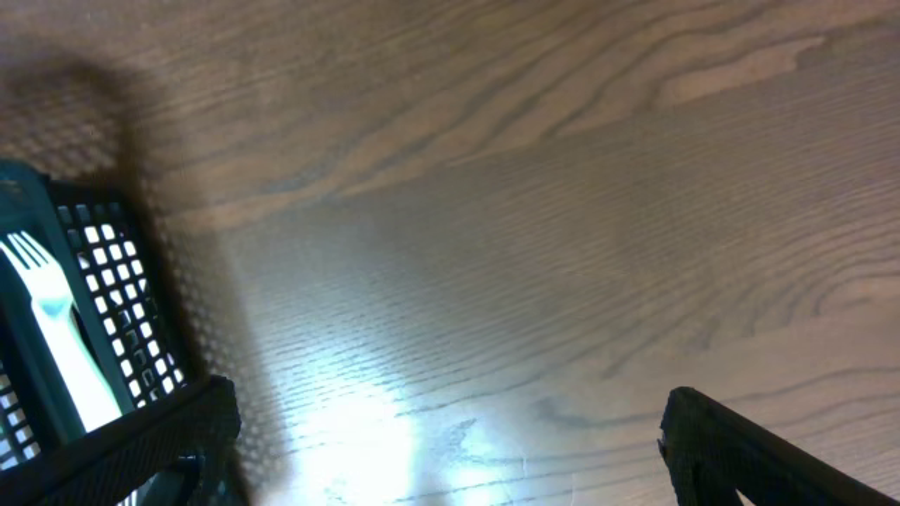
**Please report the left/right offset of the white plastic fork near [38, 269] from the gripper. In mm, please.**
left: 255

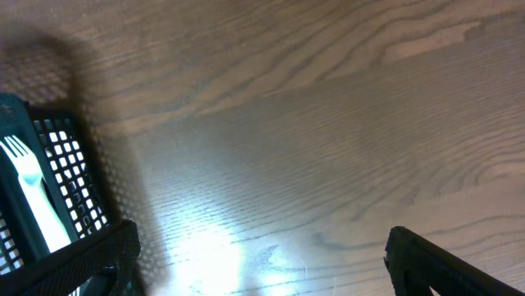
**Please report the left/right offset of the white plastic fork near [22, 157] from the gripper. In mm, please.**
left: 255

